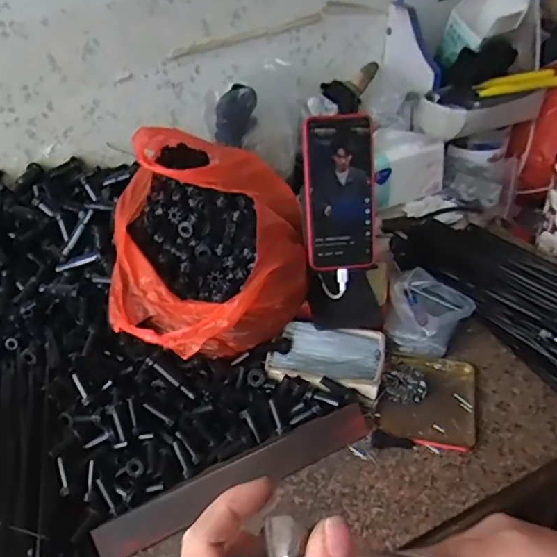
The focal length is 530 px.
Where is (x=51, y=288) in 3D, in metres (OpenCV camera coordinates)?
(-0.265, 0.013, 0.609)

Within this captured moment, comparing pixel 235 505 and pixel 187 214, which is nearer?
pixel 235 505

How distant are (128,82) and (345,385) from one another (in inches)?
21.08

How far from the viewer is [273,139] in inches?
32.09

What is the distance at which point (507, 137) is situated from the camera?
91.8 cm

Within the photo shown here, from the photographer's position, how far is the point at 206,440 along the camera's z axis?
53.1 centimetres

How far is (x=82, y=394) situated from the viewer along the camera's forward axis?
1.734 feet

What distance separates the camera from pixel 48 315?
2.006 feet

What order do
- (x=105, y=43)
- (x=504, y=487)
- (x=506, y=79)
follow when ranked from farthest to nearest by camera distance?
(x=506, y=79)
(x=105, y=43)
(x=504, y=487)

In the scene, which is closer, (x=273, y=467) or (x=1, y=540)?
(x=1, y=540)

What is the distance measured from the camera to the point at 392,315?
2.112ft

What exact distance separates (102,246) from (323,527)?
53.5 centimetres

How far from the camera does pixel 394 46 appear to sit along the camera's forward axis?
0.94m

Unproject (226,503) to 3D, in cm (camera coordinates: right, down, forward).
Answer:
(-2.2, 9.6, 21.7)

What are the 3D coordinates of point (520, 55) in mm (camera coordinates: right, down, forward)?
(410, -373, 973)

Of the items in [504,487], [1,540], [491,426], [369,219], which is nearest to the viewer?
[1,540]

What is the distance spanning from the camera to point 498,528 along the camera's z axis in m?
0.27

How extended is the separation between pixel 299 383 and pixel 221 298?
12.4cm

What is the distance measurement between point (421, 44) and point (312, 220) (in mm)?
515

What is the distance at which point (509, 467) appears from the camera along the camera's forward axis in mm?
511

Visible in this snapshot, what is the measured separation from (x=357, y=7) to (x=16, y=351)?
74.2cm

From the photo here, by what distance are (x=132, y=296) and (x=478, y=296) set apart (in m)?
0.41

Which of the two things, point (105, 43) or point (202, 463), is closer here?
point (202, 463)
